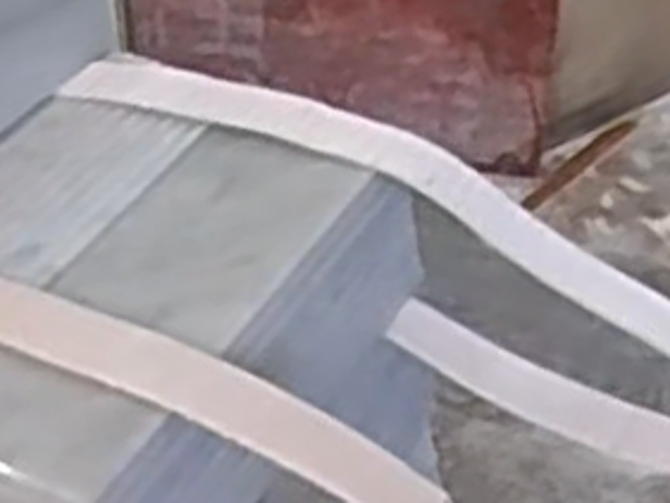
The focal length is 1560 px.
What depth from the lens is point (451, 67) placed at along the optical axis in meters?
2.261

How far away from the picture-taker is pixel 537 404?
884 mm

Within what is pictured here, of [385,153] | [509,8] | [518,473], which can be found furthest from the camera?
[509,8]

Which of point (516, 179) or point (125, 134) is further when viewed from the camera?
point (516, 179)

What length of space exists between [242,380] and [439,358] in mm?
218

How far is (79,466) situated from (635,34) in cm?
186.1

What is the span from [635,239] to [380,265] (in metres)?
1.442

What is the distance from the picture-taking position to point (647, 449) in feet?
2.857

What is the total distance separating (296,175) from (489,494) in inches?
43.01

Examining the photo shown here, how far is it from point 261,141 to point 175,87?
0.216 feet

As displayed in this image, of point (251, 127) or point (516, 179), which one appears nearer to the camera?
point (251, 127)

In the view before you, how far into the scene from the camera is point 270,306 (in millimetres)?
770

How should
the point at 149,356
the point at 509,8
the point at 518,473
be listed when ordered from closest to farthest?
the point at 149,356 → the point at 518,473 → the point at 509,8

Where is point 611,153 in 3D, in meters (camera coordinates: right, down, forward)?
(0.433, -0.153, 2.428)

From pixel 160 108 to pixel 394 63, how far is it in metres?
1.415

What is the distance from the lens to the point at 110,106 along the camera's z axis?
2.922 feet

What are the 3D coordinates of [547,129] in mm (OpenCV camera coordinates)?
(314, -180, 2298)

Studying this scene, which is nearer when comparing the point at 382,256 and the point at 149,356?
the point at 149,356

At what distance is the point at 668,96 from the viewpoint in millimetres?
2565

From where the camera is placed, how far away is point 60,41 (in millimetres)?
908

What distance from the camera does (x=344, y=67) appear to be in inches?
90.24

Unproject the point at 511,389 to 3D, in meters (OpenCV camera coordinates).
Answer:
(0.101, 0.079, 0.886)

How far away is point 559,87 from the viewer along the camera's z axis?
2347 millimetres
